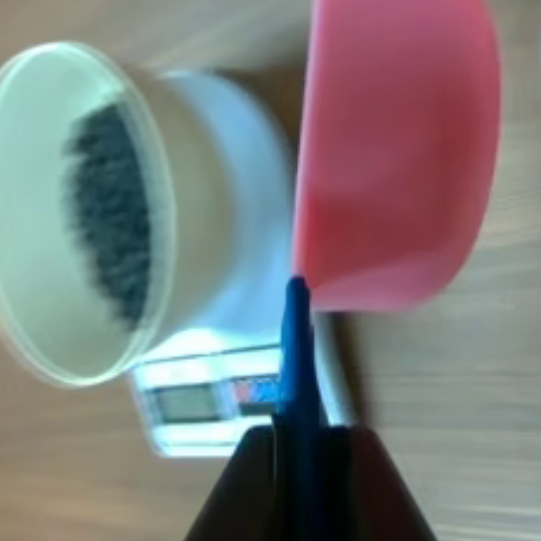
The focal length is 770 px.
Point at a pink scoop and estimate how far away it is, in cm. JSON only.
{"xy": [405, 74], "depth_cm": 12.8}
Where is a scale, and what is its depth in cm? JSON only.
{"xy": [206, 383], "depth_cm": 44.0}
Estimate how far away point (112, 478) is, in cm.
54.4
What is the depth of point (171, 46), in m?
0.468
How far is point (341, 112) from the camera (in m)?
0.125
